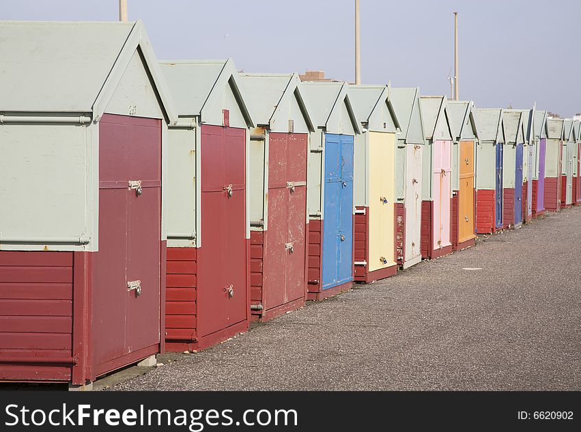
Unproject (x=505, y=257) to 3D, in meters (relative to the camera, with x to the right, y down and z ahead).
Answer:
(4.47, 0.87, 20.03)

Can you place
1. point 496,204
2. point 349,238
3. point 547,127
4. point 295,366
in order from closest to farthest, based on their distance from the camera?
point 295,366, point 349,238, point 496,204, point 547,127

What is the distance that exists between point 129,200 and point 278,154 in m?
4.18

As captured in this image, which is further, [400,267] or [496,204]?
[496,204]

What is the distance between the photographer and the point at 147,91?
8414 millimetres

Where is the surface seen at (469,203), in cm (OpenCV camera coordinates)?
(426, -31, 2298)

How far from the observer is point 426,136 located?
19201mm

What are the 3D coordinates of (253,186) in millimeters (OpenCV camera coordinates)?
(-444, -354, 11609)

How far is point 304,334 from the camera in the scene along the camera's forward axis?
10.8 metres

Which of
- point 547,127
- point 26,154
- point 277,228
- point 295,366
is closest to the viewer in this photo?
point 26,154

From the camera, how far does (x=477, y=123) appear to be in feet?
83.8

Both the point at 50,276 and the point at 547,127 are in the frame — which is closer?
the point at 50,276

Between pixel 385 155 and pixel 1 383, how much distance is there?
31.6 ft

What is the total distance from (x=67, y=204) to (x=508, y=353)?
4.75 meters

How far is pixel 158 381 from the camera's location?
825cm

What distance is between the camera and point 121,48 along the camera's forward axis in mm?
7804

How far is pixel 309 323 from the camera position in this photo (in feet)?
38.2

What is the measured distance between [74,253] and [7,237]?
517 mm

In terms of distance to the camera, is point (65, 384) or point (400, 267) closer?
point (65, 384)

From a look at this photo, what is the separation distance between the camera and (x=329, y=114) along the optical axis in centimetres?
1386

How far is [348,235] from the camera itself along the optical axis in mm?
15148

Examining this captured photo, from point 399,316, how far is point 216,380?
4363 mm

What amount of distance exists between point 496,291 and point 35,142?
909cm
